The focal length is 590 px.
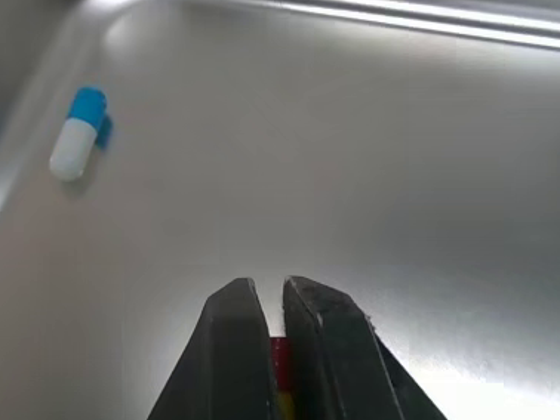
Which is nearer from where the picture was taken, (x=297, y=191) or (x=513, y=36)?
(x=297, y=191)

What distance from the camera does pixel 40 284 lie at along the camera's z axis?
10.9 cm

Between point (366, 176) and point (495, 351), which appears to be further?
point (366, 176)

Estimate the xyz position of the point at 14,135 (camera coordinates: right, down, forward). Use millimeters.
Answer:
(-60, -17, 128)

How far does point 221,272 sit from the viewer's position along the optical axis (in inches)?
4.37

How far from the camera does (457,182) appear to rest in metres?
0.123

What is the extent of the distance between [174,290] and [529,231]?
0.069 m

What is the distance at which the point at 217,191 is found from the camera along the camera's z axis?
0.399ft

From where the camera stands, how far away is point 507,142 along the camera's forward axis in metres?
0.130

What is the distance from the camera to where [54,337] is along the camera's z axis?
10.3cm

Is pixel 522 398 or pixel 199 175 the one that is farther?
pixel 199 175

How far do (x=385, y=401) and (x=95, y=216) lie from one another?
0.247 feet

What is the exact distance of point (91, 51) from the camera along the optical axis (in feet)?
0.478

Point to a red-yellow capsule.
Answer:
[282,382]

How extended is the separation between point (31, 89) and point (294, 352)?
3.68 inches

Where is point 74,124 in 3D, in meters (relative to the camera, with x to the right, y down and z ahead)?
(-0.044, -0.018, 0.123)

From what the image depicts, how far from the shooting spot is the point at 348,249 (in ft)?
0.374

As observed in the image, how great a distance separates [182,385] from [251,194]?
58 millimetres
